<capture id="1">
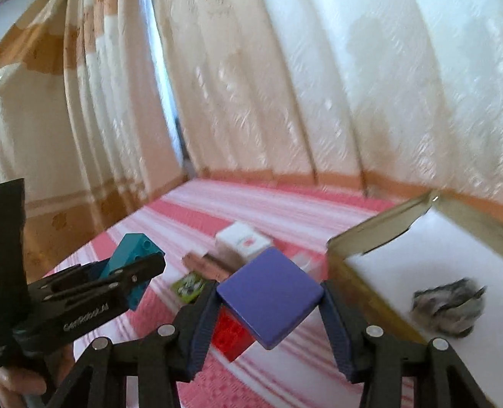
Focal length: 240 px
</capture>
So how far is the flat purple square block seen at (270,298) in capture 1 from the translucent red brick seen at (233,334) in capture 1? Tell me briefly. They're about 10.4 cm apart.
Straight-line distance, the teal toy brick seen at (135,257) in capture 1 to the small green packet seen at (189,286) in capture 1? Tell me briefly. I'd say 7.1 cm.
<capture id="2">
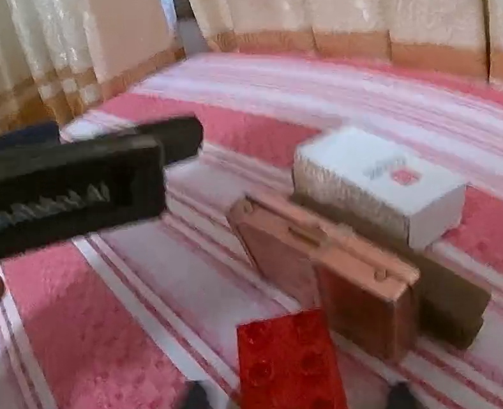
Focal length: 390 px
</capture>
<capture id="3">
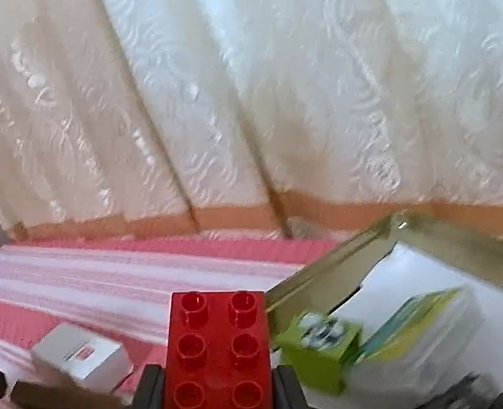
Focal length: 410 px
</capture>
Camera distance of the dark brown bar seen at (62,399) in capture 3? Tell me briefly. 22.5 cm or so.
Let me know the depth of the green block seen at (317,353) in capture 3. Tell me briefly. I'd estimate 20.5 cm.
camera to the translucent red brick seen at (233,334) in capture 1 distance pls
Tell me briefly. Close to 17.7 cm.
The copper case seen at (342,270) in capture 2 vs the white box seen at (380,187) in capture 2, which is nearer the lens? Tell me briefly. That's the copper case.
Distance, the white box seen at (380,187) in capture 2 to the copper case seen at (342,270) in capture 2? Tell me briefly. Roughly 6.2 cm in a straight line.
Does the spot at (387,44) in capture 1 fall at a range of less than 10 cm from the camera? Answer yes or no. No
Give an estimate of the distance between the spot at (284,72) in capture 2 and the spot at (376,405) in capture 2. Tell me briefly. approx 34.4 cm
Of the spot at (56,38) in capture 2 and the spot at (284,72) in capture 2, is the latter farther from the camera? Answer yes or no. No
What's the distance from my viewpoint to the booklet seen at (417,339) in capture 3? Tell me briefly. The camera is 18.1 cm from the booklet seen at (417,339) in capture 3.
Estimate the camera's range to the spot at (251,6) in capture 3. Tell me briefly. Depth: 33.4 cm.
